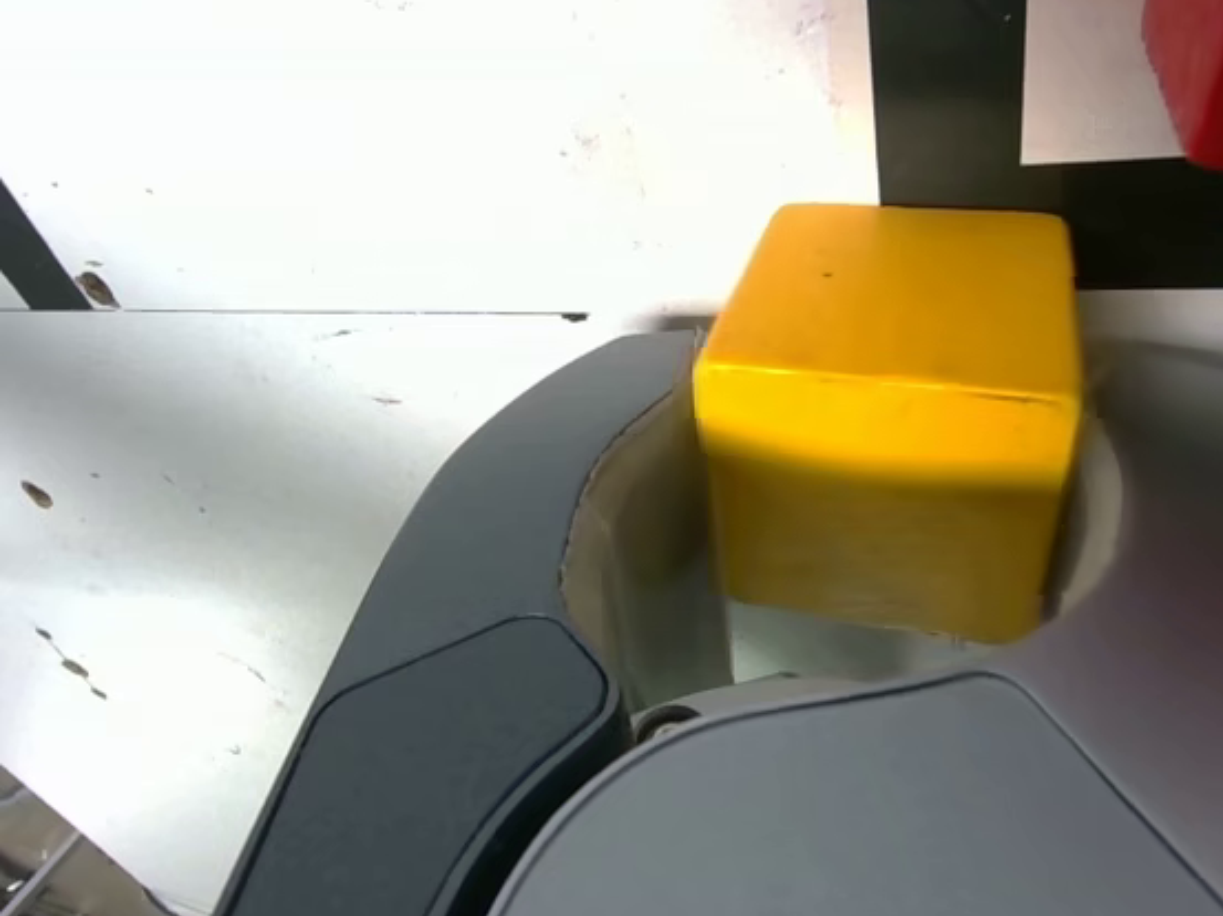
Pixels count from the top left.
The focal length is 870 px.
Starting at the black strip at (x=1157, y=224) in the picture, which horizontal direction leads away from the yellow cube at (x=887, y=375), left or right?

right

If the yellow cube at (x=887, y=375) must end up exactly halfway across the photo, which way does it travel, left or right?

left

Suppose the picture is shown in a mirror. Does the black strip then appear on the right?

no

